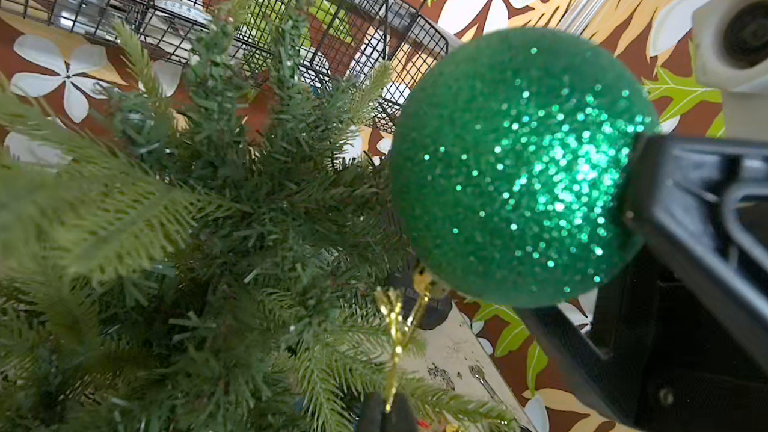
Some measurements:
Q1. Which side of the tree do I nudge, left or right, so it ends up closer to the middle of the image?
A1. left

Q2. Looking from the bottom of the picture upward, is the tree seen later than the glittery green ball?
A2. no

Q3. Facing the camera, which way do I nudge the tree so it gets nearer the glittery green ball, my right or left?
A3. left

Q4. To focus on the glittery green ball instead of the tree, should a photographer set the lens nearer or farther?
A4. nearer

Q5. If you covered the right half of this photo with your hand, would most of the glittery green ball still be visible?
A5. no

